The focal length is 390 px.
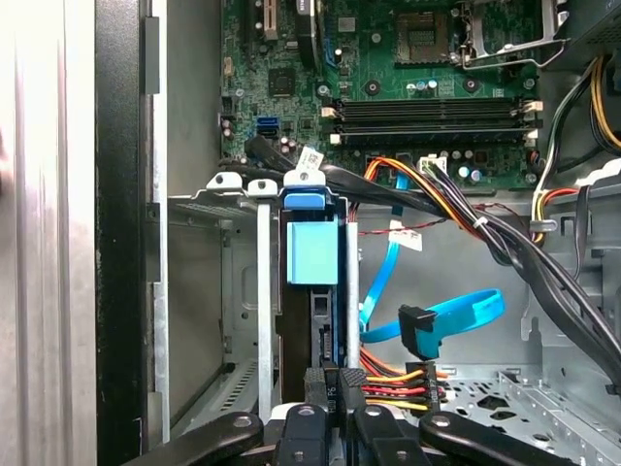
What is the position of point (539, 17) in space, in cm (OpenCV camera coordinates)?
(16.7, -15.8, 27.4)

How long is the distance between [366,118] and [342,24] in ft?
0.26

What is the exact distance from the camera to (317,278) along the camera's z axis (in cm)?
16.1

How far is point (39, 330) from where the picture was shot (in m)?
0.34

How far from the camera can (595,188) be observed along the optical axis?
0.720 feet

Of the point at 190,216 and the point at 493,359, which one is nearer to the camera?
the point at 190,216

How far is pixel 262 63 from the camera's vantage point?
0.31 metres

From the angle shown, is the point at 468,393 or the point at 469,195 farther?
the point at 469,195

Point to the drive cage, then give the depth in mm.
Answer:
[218,281], 308 mm

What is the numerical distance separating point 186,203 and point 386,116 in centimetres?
18.0

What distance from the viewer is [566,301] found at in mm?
192

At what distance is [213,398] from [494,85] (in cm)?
29.8

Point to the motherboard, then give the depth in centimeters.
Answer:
(408, 78), 29.8 centimeters

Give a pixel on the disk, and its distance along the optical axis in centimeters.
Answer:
(311, 291), 16.5 centimeters

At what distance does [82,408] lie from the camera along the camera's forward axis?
0.33 meters

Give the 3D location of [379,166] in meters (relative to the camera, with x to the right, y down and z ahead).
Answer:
(0.050, -0.049, 0.269)

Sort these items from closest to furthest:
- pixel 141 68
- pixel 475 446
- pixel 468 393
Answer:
pixel 475 446
pixel 141 68
pixel 468 393

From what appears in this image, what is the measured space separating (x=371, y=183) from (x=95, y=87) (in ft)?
0.49

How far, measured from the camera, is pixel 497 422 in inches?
9.11

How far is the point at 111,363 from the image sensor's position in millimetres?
149
